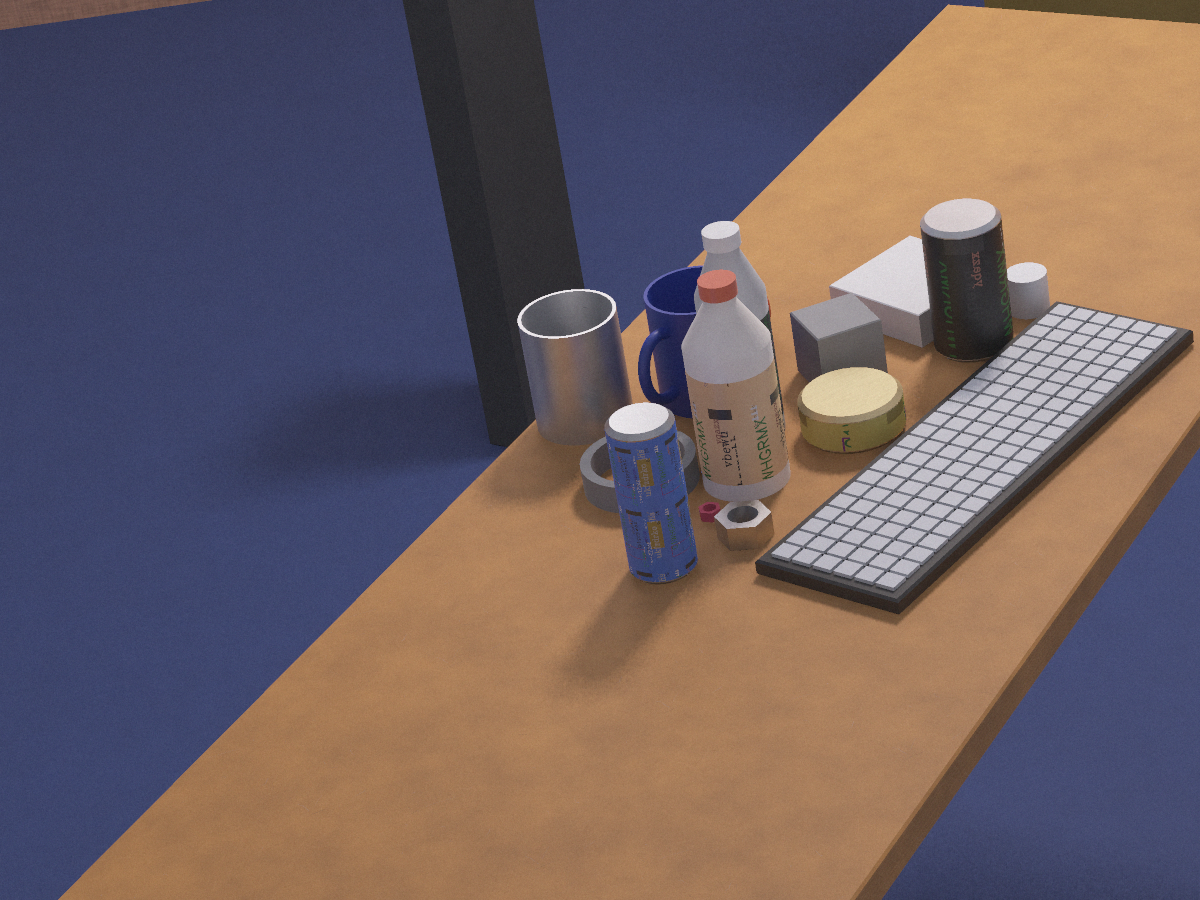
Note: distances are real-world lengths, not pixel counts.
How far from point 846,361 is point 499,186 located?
1568 mm

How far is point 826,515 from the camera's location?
2.56 m

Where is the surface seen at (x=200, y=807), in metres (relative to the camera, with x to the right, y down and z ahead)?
(-0.285, 0.255, 2.382)

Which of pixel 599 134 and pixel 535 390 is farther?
pixel 599 134

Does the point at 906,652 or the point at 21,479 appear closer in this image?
the point at 906,652

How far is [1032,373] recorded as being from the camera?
8.833 feet

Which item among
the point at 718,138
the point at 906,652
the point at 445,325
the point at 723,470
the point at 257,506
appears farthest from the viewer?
the point at 718,138

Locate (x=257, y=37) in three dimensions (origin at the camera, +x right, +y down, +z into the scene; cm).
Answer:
(-59.1, -71.2, 577.0)

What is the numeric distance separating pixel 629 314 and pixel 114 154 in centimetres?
115.2

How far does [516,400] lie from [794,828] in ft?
7.06

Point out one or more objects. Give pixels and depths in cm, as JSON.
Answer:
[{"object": "bottle", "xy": [734, 395], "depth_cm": 257.5}]

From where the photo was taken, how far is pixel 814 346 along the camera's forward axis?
2.72m

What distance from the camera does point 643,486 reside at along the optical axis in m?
2.49

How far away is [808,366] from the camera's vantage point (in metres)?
2.76

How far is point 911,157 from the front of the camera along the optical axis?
309.9 centimetres

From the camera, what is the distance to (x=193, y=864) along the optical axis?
2325 millimetres

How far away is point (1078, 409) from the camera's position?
2.63m

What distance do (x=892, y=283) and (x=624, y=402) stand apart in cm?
26.3
